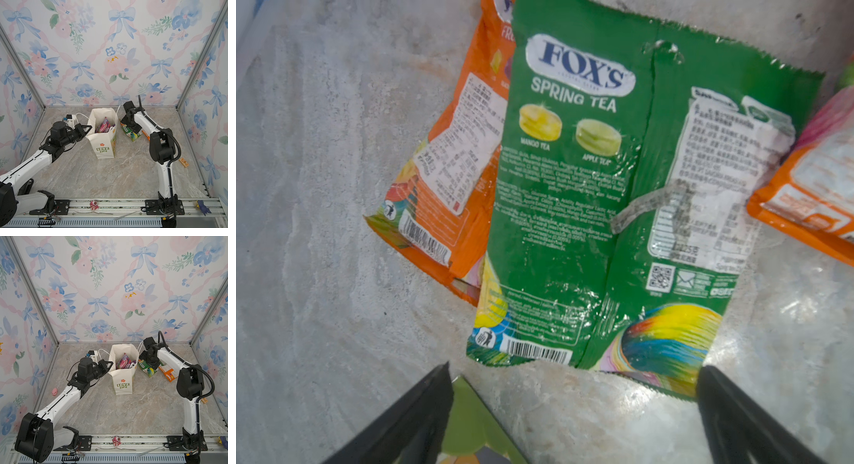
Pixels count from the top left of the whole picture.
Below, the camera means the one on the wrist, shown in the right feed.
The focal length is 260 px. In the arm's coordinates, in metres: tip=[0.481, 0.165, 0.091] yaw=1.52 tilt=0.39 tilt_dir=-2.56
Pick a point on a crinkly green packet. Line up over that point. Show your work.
Crinkly green packet: pixel (585, 201)
Spot straight below the gripper: (587, 335)
Offset right in the image ≈ 0.000 m
Offset up in the image ≈ 0.059 m
Image right, in the arm's axes = (cos(yaw), sin(yaw)) = (cos(1.52), sin(1.52)) = (0.051, 0.999)
Image up, in the arm's axes = (-sin(yaw), cos(yaw)) = (-0.999, 0.051)
Move = offset right × image right + offset up × image up = 0.000 × (0.051, 0.999) + 0.059 × (-0.999, 0.051) = (-0.059, 0.003) m
New position = tip + move = (0.481, 0.165) + (-0.059, 0.003) = (0.422, 0.168) m
Distance to move = √((-0.059)² + 0.003²) = 0.059 m
Lined up before the move (within 0.02 m)? 0.059 ≥ 0.02, so no
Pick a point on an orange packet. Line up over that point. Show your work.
Orange packet: pixel (453, 160)
Spot straight below the gripper: (587, 335)
Offset right in the image ≈ -0.072 m
Offset up in the image ≈ 0.077 m
Image right, in the arm's axes = (cos(yaw), sin(yaw)) = (cos(1.52), sin(1.52)) = (0.051, 0.999)
Image up, in the arm's axes = (-sin(yaw), cos(yaw)) = (-0.999, 0.051)
Move = offset right × image right + offset up × image up = -0.072 × (0.051, 0.999) + 0.077 × (-0.999, 0.051) = (-0.081, -0.068) m
New position = tip + move = (0.481, 0.165) + (-0.081, -0.068) = (0.400, 0.097) m
Distance to move = √((-0.081)² + (-0.068)²) = 0.106 m
Lined up before the move (within 0.02 m)? 0.106 ≥ 0.02, so no
